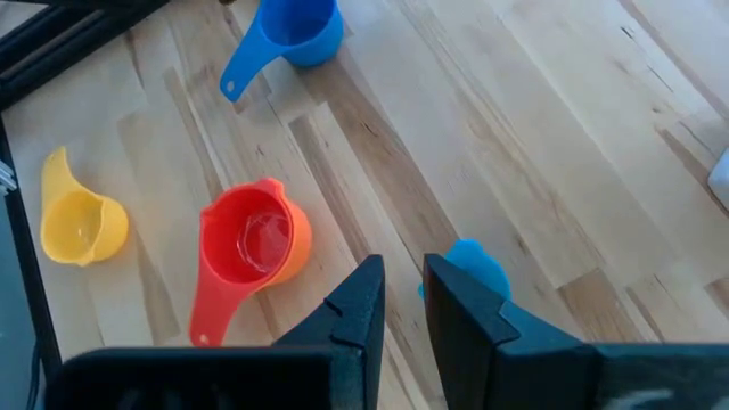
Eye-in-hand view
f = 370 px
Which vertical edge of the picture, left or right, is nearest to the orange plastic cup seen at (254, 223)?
left
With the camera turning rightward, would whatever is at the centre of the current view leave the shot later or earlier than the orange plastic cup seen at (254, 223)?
later
